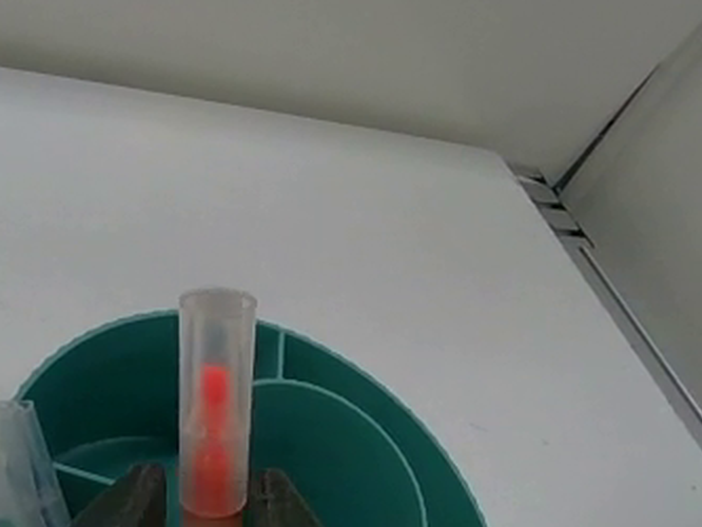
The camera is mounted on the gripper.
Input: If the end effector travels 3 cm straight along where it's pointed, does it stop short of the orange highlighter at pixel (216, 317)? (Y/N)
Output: N.
